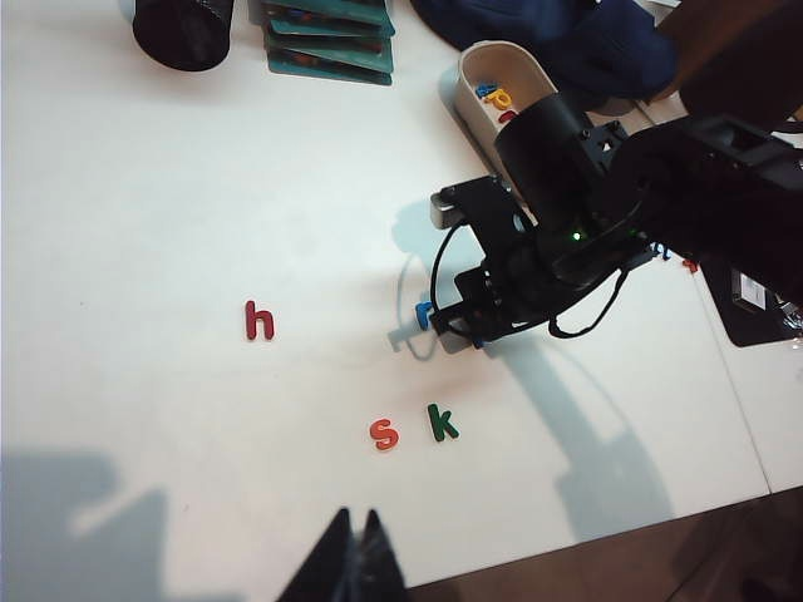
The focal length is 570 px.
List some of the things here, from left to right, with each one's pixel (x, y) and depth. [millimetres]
black mesh cup: [192, 35], 505 mm
red letter h: [252, 316], 458 mm
green card pack: [280, 60], 564 mm
green card pack: [285, 23], 548 mm
red letter s: [385, 438], 462 mm
green letter k: [439, 422], 485 mm
beige plastic container: [506, 64], 643 mm

